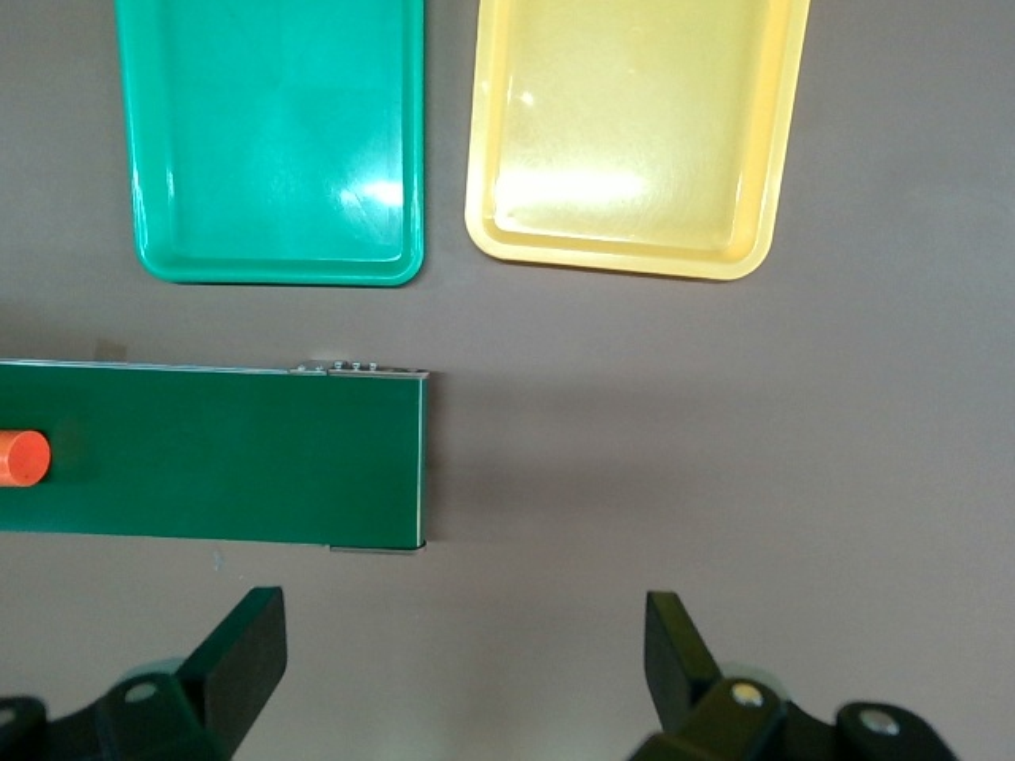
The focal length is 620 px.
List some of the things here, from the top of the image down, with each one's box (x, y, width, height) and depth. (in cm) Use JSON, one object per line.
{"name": "yellow plastic tray", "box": [466, 0, 343, 279], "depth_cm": 53.4}
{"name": "green plastic tray", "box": [116, 0, 307, 287], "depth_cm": 53.9}
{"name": "green plastic tray", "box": [0, 361, 427, 189], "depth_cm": 51.7}
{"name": "orange cylinder", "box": [0, 430, 51, 57], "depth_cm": 49.1}

